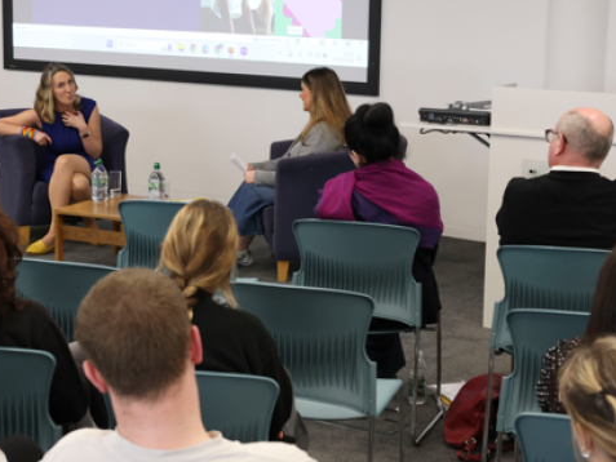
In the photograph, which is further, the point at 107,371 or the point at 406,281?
the point at 406,281

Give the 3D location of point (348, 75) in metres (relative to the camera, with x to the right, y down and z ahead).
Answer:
(0.26, -1.04, 7.99)

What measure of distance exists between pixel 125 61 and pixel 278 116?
1.34 m

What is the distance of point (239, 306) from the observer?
3571mm

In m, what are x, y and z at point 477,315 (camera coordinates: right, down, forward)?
(0.85, 0.43, 6.12)

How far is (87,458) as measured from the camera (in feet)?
6.05

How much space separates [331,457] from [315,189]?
2.32 metres

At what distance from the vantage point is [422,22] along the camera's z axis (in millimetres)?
7711

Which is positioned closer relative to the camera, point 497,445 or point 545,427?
point 545,427

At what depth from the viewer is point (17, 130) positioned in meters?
7.25

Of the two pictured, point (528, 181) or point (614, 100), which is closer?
point (528, 181)

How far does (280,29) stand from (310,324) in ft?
16.1

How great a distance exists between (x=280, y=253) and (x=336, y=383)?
2.90 metres

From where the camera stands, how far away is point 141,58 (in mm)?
8735

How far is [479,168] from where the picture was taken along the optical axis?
7.77 m

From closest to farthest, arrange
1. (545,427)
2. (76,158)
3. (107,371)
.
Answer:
(107,371) < (545,427) < (76,158)

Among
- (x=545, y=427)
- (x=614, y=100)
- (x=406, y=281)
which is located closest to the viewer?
(x=545, y=427)

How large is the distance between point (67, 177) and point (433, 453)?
11.9ft

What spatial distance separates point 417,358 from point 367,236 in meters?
0.50

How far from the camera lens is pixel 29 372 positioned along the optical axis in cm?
283

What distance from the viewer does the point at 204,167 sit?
28.7 feet

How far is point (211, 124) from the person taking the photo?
28.3ft

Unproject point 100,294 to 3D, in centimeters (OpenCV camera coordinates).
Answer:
(-34, 11, 193)
